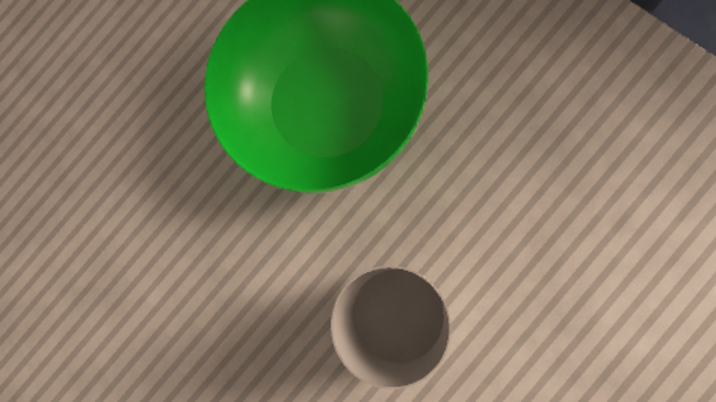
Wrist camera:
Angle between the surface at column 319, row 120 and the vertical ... 90°
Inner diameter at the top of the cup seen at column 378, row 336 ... 6.9 cm
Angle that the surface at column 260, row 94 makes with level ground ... 32°
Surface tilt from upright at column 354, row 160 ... 56°
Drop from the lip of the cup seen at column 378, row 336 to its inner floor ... 8.1 cm
